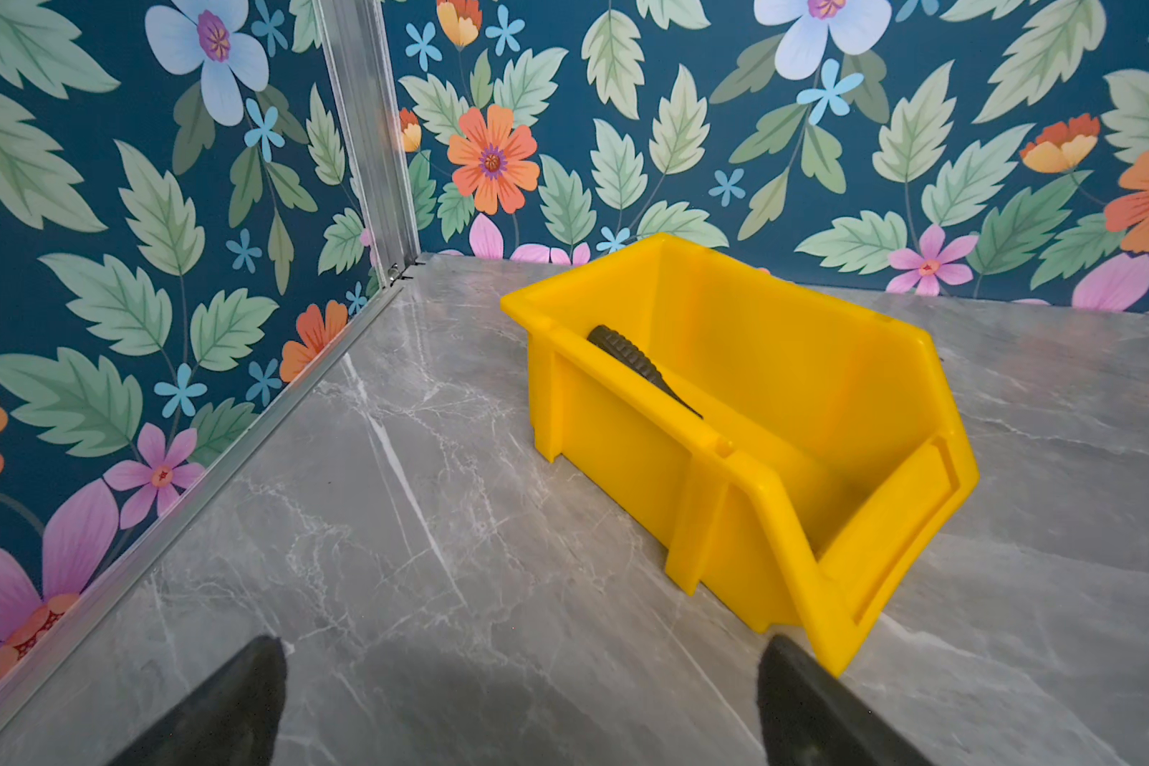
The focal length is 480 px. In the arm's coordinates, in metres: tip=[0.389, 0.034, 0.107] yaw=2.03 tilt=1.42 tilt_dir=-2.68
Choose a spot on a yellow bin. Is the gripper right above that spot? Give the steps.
Yellow bin: pixel (607, 438)
Spot straight below the gripper: below the picture
Gap right in the picture ~ 0.037 m
Gap up in the picture ~ 0.120 m
Picture right, in the arm's axes = (cos(yaw), sin(yaw)) = (cos(2.03), sin(2.03)) = (-0.443, 0.896)
Picture up, in the arm's axes = (-sin(yaw), cos(yaw)) = (-0.896, -0.443)
Move = gap right * picture right + gap up * picture up = 0.037 * (-0.443, 0.896) + 0.120 * (-0.896, -0.443) = (-0.124, -0.020) m
Goal = tip + move = (0.389, 0.034) + (-0.124, -0.020) = (0.265, 0.014) m
Length of the move = sqrt((-0.124)**2 + (-0.020)**2) = 0.126 m
Lined up (within 0.02 m)? 0.126 >= 0.02, so no
